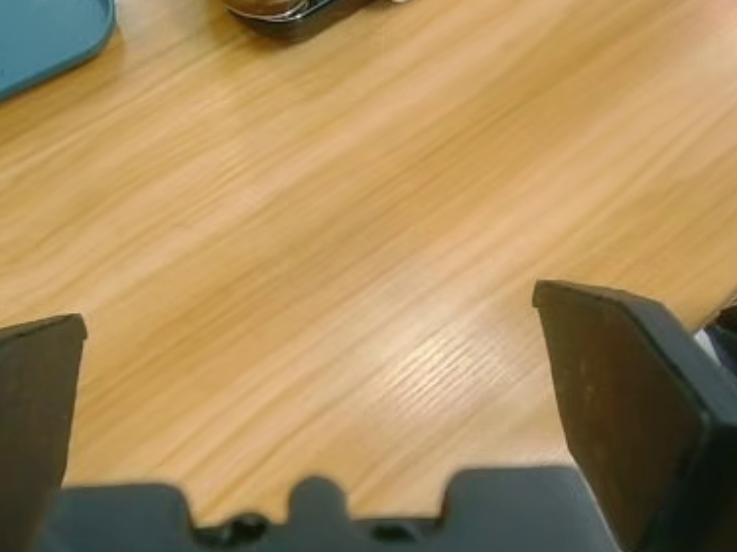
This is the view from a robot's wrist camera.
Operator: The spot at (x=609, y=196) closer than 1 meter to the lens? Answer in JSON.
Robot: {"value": true}
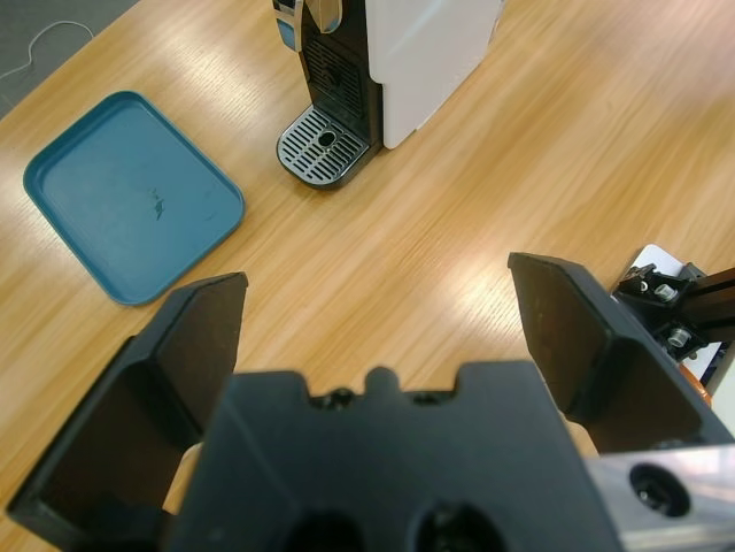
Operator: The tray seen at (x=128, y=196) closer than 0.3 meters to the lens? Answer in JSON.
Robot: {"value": false}
